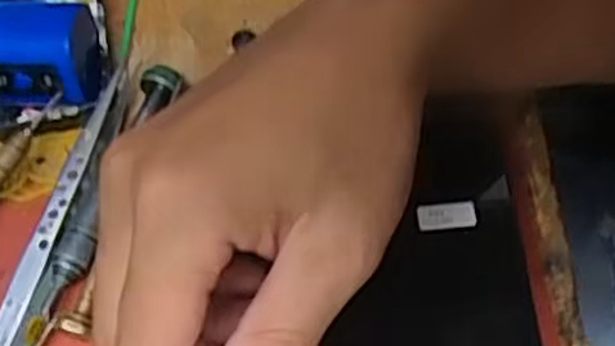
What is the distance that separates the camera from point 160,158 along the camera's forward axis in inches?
8.28

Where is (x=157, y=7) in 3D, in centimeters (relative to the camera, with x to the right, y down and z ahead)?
(-6.5, -7.1, 36.9)

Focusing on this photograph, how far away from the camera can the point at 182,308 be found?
21.2cm

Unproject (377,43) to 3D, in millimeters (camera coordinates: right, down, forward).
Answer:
(20, -36, 237)

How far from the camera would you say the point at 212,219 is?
20.9cm

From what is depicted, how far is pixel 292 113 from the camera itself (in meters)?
0.222

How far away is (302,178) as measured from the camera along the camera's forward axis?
217mm

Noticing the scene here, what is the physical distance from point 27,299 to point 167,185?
11.9 centimetres

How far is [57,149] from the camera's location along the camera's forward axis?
339 mm

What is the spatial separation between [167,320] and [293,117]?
63 mm

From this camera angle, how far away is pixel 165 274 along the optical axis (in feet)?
0.688

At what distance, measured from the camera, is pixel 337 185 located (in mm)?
221

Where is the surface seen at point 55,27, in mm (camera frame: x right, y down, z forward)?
(-95, -54, 322)

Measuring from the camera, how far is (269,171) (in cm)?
21.4
